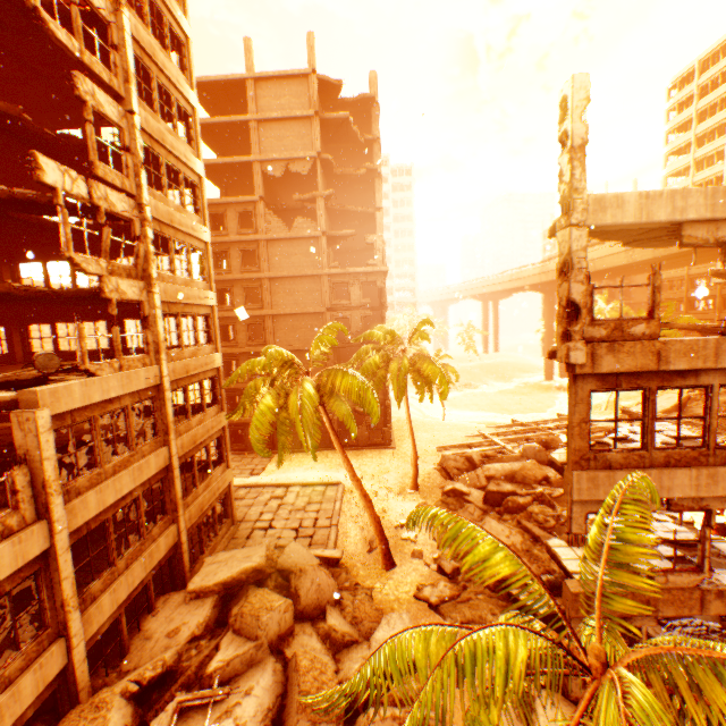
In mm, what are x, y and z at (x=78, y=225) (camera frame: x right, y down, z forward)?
(-11938, -5790, 15250)

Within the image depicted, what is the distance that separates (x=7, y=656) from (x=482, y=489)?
2147 cm

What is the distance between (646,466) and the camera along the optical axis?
27.9ft

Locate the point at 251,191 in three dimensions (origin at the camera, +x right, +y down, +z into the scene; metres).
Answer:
(-11.08, -17.04, 36.00)

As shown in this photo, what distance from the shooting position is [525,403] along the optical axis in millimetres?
56500

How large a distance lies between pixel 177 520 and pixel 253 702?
7.02 metres

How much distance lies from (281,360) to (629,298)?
7372 cm

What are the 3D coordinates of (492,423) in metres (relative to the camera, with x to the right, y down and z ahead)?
(15.80, 7.38, 44.16)

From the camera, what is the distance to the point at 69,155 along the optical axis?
15188 millimetres

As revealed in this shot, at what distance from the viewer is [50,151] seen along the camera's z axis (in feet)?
48.4

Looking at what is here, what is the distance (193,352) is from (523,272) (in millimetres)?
62336

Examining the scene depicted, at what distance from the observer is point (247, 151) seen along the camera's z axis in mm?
34312

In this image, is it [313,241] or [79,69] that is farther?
[313,241]

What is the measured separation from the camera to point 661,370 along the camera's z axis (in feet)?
26.6

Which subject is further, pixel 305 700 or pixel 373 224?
pixel 373 224

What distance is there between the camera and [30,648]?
8039 mm

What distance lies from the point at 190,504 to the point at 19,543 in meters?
7.42

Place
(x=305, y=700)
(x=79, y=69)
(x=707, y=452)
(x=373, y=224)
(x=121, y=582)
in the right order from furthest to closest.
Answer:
(x=373, y=224), (x=79, y=69), (x=121, y=582), (x=707, y=452), (x=305, y=700)

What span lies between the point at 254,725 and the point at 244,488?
16603 millimetres

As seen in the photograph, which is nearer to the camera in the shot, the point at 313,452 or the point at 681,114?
the point at 313,452

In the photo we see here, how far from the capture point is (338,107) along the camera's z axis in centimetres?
3319

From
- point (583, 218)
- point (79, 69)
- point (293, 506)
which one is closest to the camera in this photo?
point (583, 218)

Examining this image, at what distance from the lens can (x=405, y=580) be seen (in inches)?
586
